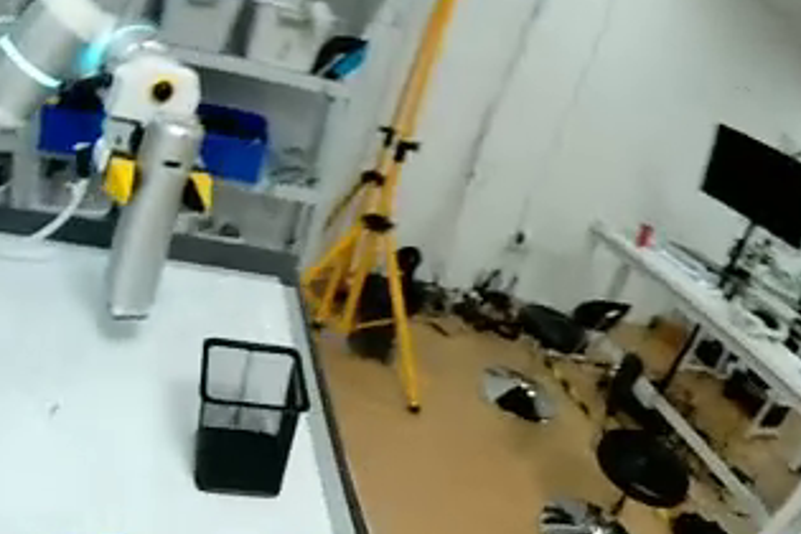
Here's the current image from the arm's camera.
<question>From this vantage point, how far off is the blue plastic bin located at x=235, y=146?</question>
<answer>170.0 centimeters</answer>
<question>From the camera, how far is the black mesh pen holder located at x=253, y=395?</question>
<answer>41.1 centimeters</answer>
